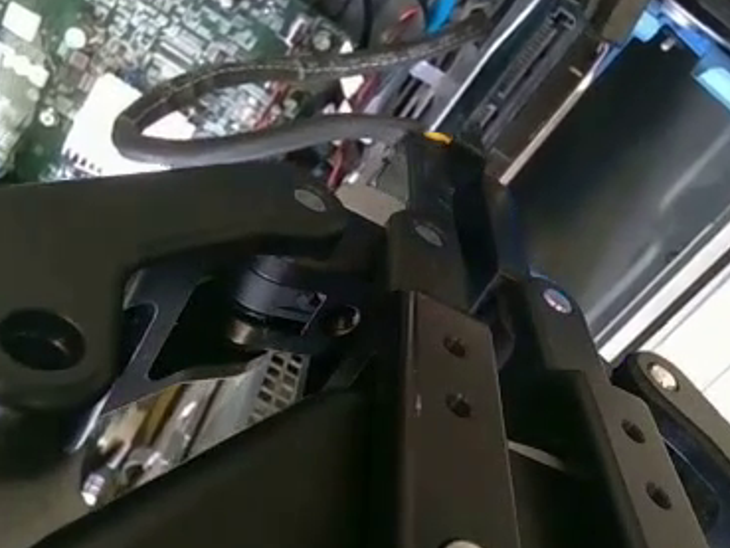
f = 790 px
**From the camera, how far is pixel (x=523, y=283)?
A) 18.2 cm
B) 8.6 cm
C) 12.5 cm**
C

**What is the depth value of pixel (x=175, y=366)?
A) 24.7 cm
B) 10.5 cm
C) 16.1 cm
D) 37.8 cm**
B

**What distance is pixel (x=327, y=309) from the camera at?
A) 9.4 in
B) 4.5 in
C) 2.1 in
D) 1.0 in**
B

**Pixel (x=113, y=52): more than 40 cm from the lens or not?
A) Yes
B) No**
B

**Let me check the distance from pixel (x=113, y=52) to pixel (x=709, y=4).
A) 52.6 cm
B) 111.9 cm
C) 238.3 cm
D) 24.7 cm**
D

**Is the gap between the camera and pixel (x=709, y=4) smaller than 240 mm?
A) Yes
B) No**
A

